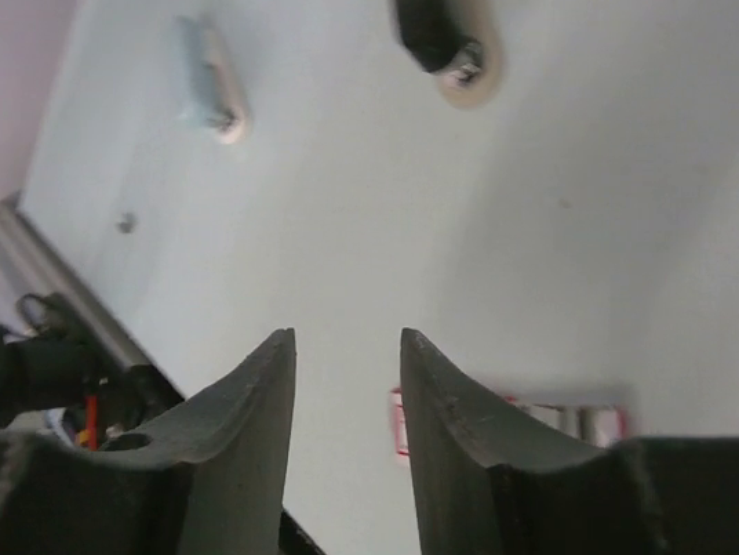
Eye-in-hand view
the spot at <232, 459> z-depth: 7.2 centimetres
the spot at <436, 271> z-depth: 30.5 centimetres
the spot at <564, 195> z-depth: 26.7 centimetres
